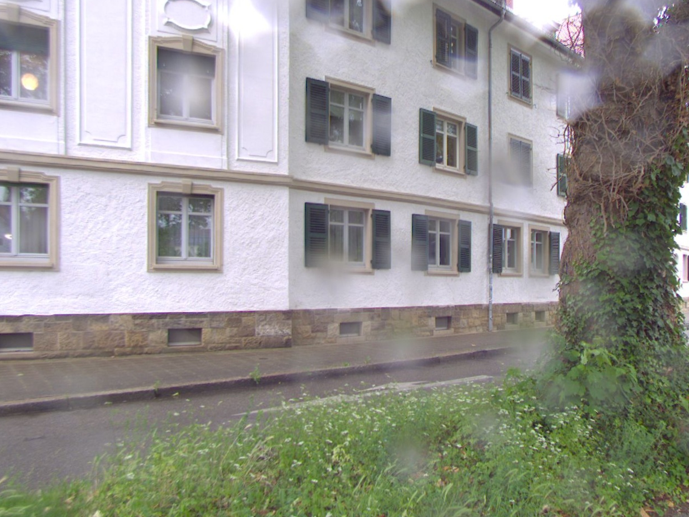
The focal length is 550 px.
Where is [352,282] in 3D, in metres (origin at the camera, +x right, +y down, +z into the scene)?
(0.22, 0.58, 14.19)

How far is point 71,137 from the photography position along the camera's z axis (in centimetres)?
1164

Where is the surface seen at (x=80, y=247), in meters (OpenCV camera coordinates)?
(-5.29, -0.21, 11.63)

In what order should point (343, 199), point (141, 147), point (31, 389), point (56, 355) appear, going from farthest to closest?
point (343, 199) → point (141, 147) → point (56, 355) → point (31, 389)

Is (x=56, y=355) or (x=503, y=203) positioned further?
(x=503, y=203)

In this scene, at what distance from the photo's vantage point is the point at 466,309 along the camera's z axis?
16.6 metres

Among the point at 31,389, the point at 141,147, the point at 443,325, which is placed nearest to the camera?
the point at 31,389

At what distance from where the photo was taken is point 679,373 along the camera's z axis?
7232 millimetres

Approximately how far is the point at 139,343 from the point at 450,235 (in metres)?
9.21

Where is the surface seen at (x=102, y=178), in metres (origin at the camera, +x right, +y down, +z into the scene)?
(-4.90, -1.55, 11.79)

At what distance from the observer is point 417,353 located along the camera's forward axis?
11.8m

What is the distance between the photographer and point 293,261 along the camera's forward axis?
13.4 metres

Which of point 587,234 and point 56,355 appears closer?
point 587,234

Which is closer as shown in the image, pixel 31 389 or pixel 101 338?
pixel 31 389

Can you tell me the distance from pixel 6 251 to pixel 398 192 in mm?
8984

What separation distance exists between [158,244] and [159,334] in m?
1.91

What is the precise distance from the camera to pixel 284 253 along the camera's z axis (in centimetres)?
1298

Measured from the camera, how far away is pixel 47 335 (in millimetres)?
11273

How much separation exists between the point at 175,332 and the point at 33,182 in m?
3.94

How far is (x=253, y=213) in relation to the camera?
12.8 m

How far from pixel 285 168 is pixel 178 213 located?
259 cm

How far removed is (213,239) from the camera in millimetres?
12647

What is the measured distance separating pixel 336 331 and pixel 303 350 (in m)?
1.80
